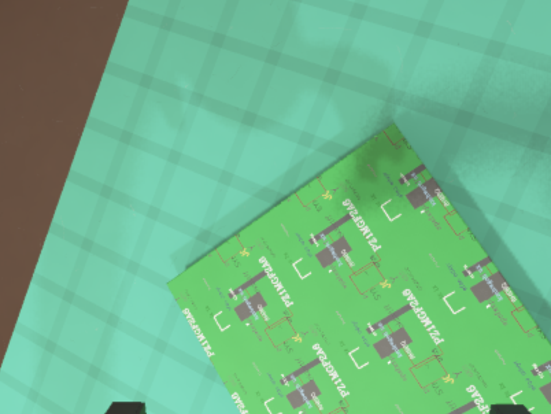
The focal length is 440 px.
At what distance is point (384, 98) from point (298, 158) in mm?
65

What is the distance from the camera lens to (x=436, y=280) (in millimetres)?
240

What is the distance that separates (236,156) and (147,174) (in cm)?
7.0

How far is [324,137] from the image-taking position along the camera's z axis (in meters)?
0.290

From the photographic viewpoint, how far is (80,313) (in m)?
0.327

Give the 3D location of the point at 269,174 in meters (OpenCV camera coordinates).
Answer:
(-0.004, -0.021, 0.298)

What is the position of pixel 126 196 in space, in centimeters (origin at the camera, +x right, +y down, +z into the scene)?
(-11.0, -0.7, 32.6)

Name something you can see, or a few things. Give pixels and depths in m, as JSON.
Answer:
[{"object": "box", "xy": [370, 339], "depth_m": 0.246}]

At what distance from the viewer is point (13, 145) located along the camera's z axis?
1485 mm

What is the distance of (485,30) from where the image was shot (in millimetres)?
271

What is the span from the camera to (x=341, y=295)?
9.97 inches

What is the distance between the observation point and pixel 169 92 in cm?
32.5

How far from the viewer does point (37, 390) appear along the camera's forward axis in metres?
0.331
